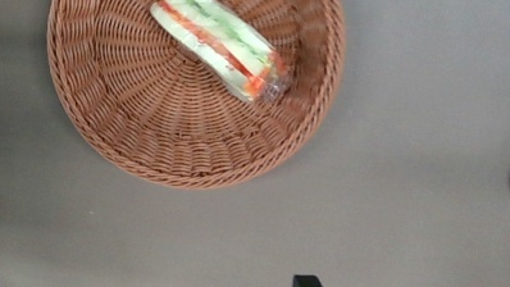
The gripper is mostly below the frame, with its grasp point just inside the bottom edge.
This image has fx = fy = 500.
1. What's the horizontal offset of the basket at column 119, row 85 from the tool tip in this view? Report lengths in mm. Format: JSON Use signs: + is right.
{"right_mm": -60}
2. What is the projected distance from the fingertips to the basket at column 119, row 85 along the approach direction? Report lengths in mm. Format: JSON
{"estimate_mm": 398}
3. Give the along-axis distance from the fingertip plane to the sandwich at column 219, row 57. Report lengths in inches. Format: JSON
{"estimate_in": 11.4}
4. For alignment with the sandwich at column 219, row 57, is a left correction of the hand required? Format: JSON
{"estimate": false}
